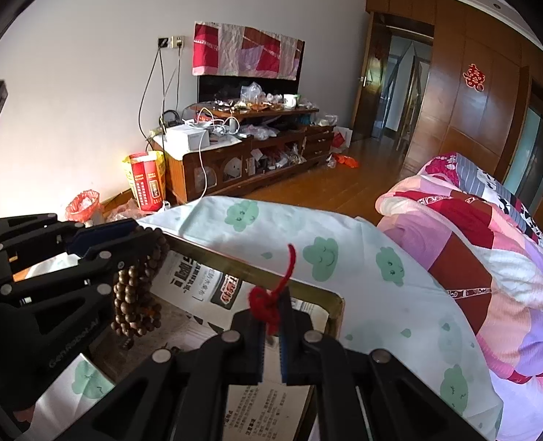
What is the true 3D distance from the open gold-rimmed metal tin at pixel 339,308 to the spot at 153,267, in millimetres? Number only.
152
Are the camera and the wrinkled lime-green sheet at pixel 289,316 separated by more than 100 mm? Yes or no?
not in view
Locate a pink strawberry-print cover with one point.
no pink strawberry-print cover in this image
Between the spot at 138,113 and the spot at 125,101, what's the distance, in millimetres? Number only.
126
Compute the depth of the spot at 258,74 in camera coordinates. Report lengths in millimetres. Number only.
1311
